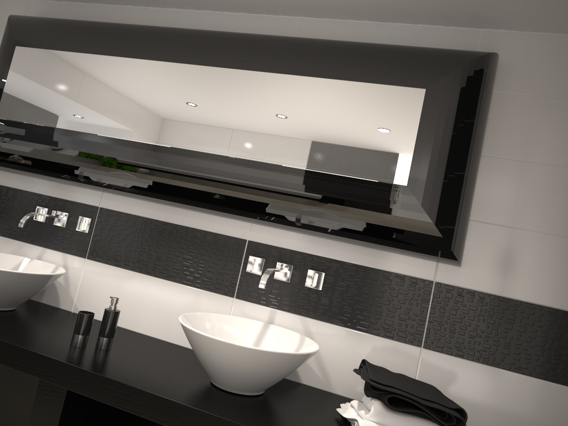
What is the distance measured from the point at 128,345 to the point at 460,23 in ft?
6.63

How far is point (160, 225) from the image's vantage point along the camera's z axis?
2.47 m

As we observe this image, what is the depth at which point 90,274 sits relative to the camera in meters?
2.54

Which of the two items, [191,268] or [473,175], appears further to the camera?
[191,268]

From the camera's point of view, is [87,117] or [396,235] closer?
[396,235]

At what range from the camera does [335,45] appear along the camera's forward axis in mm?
2122

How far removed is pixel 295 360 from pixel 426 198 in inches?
30.5

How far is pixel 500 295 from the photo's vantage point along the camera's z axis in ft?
6.49

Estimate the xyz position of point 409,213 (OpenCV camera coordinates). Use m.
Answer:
(0.48, 0.06, 1.89)

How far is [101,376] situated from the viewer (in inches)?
66.7

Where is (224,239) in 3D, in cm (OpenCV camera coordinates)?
(-29, 20, 236)

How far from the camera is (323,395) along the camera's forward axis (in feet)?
6.69

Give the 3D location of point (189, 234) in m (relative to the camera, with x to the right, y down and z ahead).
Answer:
(-0.46, 0.19, 2.41)

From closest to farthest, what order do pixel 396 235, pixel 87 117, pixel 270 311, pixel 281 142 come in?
pixel 396 235
pixel 281 142
pixel 270 311
pixel 87 117

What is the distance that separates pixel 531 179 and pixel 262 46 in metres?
1.27

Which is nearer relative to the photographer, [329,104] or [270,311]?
[329,104]

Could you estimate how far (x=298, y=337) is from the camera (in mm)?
2085

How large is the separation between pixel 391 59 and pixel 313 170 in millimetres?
554

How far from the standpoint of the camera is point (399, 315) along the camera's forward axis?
207 centimetres

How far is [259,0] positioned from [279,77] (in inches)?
19.5

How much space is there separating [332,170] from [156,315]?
114cm

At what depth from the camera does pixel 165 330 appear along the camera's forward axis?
7.77ft

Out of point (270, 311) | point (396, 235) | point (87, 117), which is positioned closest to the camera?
point (396, 235)
